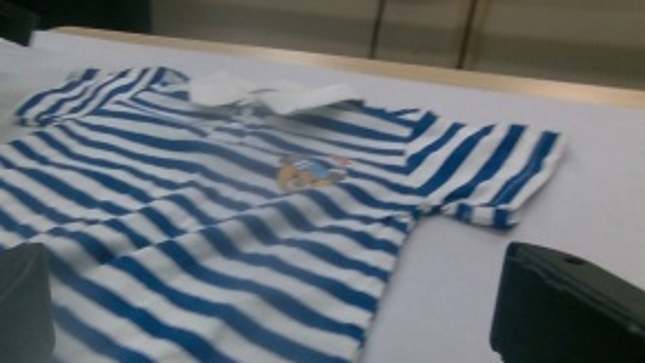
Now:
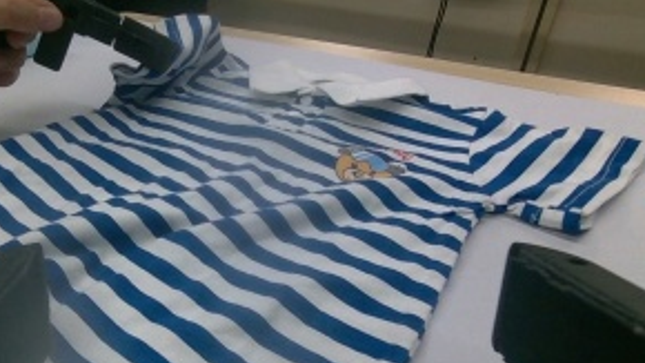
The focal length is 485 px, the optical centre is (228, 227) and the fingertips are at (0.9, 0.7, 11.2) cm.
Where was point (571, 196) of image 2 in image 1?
[499, 192]
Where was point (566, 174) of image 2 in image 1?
[494, 171]
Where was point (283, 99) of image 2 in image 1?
[224, 110]
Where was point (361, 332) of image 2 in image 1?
[304, 347]
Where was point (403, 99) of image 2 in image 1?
[340, 105]
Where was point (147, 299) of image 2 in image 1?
[92, 330]
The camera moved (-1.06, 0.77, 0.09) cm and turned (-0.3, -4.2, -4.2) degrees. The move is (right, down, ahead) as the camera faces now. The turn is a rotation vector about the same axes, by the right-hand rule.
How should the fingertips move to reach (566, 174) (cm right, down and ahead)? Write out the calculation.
Match in image 1: (494, 171)
Lens distortion: small
Corrected for the turn = (494, 171) rotated by (0.3, 4.2, 4.2) degrees = (546, 188)
Disparity in x = 546 − 566 = -20 px
Pixels from centre = 546 − 228 = 318 px
Depth = (focal length × move right − pixels from centre × move ahead) / disparity = (485 × (-1.06) − 318 × 0.09) / (-20) = (-514.1 − 28.62) / (-20) = -542.72 / (-20) = 27.1 cm
Right of the camera ≈ 19.1 cm
Down from the camera ≈ -3.0 cm
From the fingertips = (right, down, depth) − fingertips = (19.1, -3.0, 27.1) − (0.9, 0.7, 11.2) = (18.2, -3.7, 15.9) cm
Between the fingers? no
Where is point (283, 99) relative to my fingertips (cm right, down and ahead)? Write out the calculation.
Match in image 1: (224, 110)
Lens distortion: small
Corrected for the turn = (224, 110) rotated by (0.3, 4.2, 4.2) degrees = (268, 108)
Disparity in x = 268 − 283 = -15 px
Pixels from centre = 268 − 228 = 40 px
Depth = (focal length × move right − pixels from centre × move ahead) / disparity = (485 × (-1.06) − 40 × 0.09) / (-15) = (-514.1 − 3.6) / (-15) = -517.7 / (-15) = 34.5 cm
Right of the camera = (x − centre x) × depth / focal length = (283 − 228) × 34.5 / 485 = 3.9 cm
Down from the camera = (y − centre y) × depth / focal length = (99 − 227) × 34.5 / 485 = -9.1 cm
From the fingertips = (right, down, depth) − fingertips = (3.9, -9.1, 34.5) − (0.9, 0.7, 11.2) = (3.0, -9.8, 23.3) cm
Between the fingers? no
